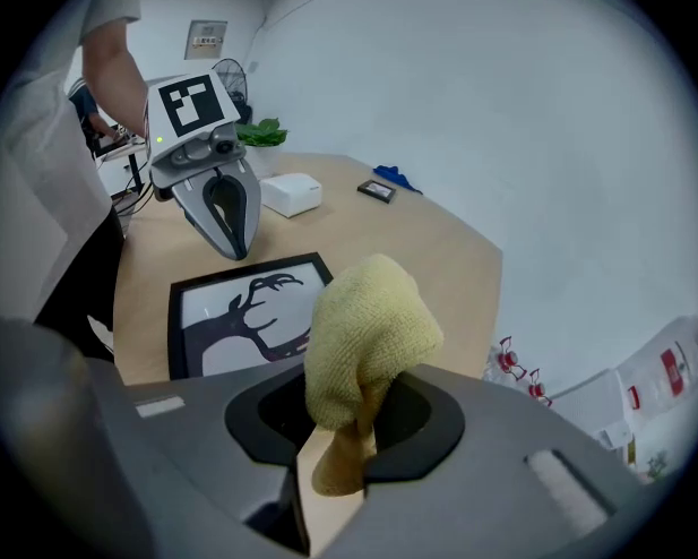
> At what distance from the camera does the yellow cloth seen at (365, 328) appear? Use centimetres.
7.3 centimetres
